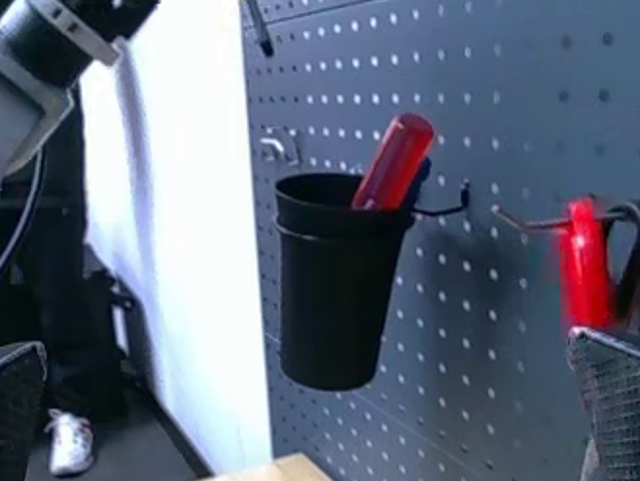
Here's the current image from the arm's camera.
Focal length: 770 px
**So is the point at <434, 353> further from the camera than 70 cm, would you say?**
no

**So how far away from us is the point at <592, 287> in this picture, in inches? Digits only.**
13

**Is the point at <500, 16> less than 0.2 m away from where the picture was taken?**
no

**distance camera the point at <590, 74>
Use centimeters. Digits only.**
36

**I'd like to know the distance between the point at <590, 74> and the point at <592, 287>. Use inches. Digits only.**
4

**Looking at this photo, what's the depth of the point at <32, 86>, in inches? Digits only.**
14

